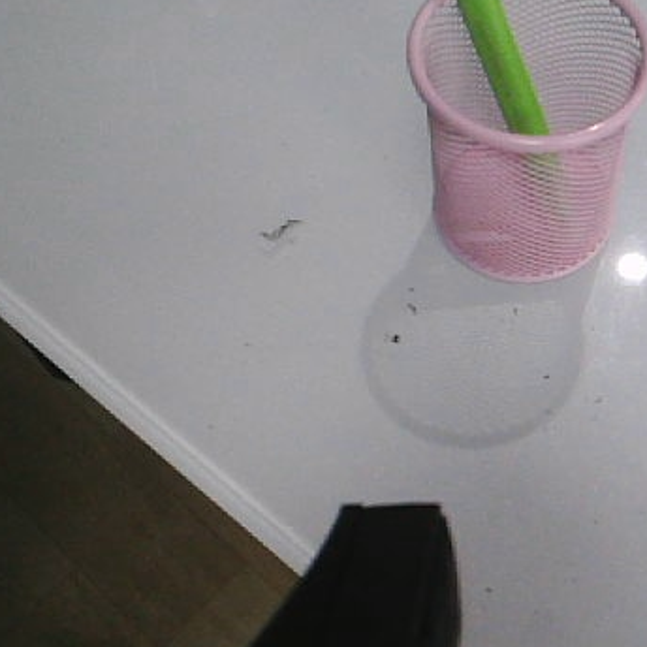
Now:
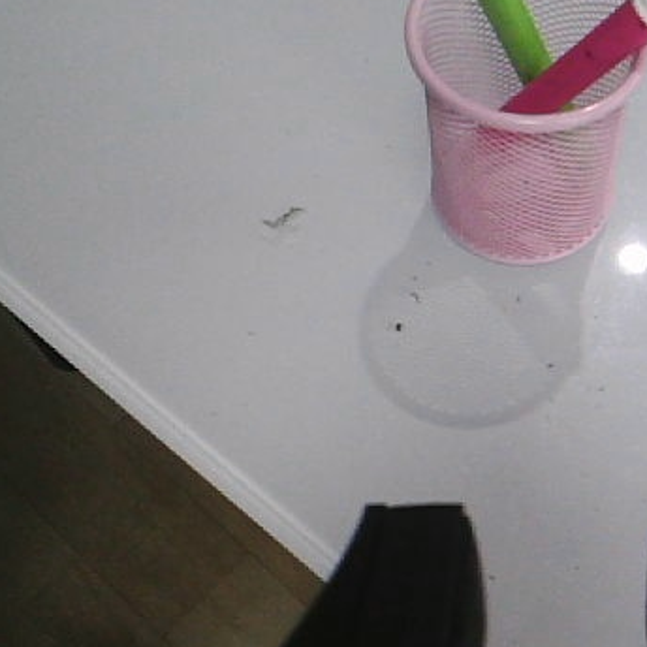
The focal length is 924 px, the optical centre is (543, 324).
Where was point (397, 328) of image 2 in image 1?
[395, 340]
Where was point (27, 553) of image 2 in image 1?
[25, 565]
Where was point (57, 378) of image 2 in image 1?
[55, 389]
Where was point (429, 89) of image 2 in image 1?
[431, 108]
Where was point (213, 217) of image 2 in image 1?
[211, 229]
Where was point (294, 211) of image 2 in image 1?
[291, 223]
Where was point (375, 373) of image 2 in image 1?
[373, 385]
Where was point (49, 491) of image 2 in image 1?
[47, 503]
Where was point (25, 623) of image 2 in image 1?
[22, 635]
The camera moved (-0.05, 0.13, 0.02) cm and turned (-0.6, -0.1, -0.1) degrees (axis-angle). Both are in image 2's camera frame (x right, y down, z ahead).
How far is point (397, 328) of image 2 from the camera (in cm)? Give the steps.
Same point in image 1: (395, 340)
Lens distortion: small
Without the rotation = (395, 340) rotated by (0.6, 0.1, 0.1) degrees = (397, 330)
Parallax in y = 330 - 328 = 2 px, too small to triangulate
Depth ≈ 38.4 cm
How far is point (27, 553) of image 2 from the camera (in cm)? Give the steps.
Same point in image 1: (25, 565)
Lens distortion: small
Without the rotation = (25, 565) rotated by (0.6, 0.1, 0.1) degrees = (28, 554)
Parallax in x = 28 - 27 = 1 px, too small to triangulate
Depth ≈ 105.6 cm
